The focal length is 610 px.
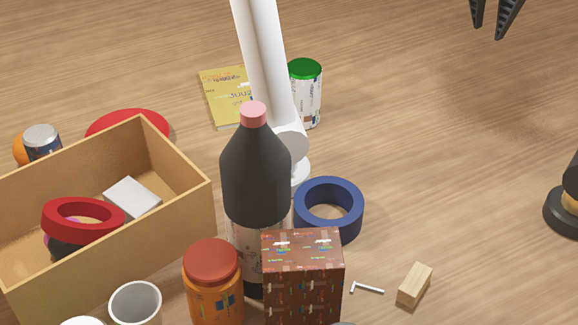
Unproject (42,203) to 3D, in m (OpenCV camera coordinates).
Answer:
(-0.382, 0.064, 0.952)

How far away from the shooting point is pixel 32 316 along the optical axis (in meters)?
0.789

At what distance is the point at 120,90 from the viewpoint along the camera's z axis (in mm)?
1229

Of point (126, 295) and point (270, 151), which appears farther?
point (126, 295)

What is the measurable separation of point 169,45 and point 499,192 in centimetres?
75.9

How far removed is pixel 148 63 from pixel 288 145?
0.499m

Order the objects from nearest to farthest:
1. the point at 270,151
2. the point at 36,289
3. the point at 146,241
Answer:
1. the point at 270,151
2. the point at 36,289
3. the point at 146,241

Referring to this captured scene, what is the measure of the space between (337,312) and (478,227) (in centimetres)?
31.6

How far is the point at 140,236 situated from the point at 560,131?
0.784 meters

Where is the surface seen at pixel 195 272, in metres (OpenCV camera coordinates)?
(-0.114, 0.135, 0.751)

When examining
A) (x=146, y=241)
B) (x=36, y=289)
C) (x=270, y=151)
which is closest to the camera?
(x=270, y=151)

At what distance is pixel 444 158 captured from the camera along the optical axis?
3.561 ft

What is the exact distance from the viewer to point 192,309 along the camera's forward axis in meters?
0.798

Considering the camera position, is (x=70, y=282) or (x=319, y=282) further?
(x=70, y=282)

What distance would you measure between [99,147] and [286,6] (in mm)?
684

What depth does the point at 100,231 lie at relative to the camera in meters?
0.847

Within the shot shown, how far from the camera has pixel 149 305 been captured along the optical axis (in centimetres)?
82.4

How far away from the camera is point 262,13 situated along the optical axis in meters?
0.791

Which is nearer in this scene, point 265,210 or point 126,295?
point 265,210

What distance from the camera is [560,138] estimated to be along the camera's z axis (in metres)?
1.126

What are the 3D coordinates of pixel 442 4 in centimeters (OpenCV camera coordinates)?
(37.0, -38.0, 147.8)

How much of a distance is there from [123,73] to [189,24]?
22.5 cm

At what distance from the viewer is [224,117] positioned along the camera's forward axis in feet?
3.765
